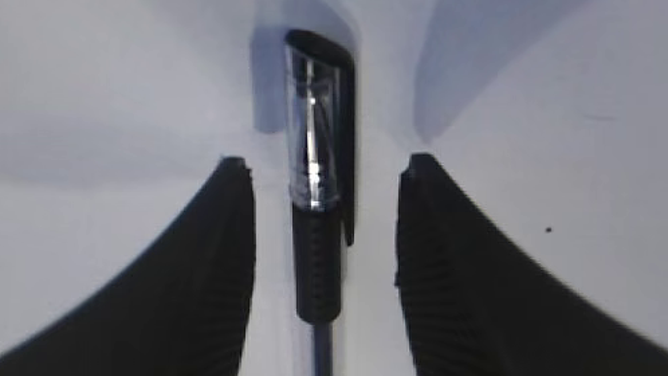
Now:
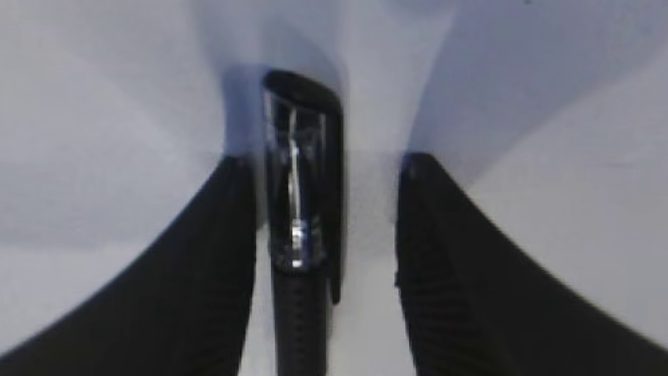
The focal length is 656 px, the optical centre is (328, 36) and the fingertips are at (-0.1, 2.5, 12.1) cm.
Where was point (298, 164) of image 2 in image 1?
[314, 113]
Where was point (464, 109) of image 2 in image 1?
[460, 68]
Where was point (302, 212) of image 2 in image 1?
[319, 157]
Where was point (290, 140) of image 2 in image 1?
[307, 90]
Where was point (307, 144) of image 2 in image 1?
[324, 94]
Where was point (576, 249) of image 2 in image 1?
[563, 198]
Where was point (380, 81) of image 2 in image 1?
[387, 40]
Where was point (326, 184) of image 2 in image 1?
[341, 131]
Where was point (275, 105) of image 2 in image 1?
[296, 59]
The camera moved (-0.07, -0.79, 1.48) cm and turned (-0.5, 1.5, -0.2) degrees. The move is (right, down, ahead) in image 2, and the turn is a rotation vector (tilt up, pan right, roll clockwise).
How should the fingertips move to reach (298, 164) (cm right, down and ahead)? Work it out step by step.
Same point in image 1: (314, 113)
Lens distortion: small
Corrected for the turn = (314, 113) rotated by (0.5, -1.5, 0.2) degrees = (297, 107)
Parallax in y = 107 − 164 = -57 px
Pixels from centre = 107 − 36 = 71 px
Depth = (focal length × move down − pixels from centre × move ahead) / parallax = (656 × (-0.79) − 71 × 1.48) / (-57) = (-518.24 − 105.08) / (-57) = -623.32 / (-57) = 10.9 cm
Right of the camera = (x − centre x) × depth / focal length = (298 − 328) × 10.9 / 656 = -0.5 cm
Down from the camera = (y − centre y) × depth / focal length = (164 − 36) × 10.9 / 656 = 2.1 cm
Offset = (right, down, depth) − fingertips = (-0.5, 2.1, 10.9) − (-0.1, 2.5, 12.1) = (-0.4, -0.4, -1.2) cm
Would the fingertips close on that exact spot? yes
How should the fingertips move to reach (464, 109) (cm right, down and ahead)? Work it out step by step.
Same point in image 1: (460, 68)
Lens distortion: small
Corrected for the turn = (460, 68) rotated by (0.5, -1.5, 0.2) degrees = (442, 63)
Parallax in y = 63 − 109 = -46 px
Pixels from centre = 63 − 36 = 27 px
Depth = (focal length × move down − pixels from centre × move ahead) / parallax = (656 × (-0.79) − 27 × 1.48) / (-46) = (-518.24 − 39.96) / (-46) = -558.2 / (-46) = 12.1 cm
Right of the camera = (x − centre x) × depth / focal length = (464 − 328) × 12.1 / 656 = 2.5 cm
Down from the camera = (y − centre y) × depth / focal length = (109 − 36) × 12.1 / 656 = 1.3 cm
Offset = (right, down, depth) − fingertips = (2.5, 1.3, 12.1) − (-0.1, 2.5, 12.1) = (2.6, -1.2, 0.0) cm
Would the fingertips close on that exact spot? maybe
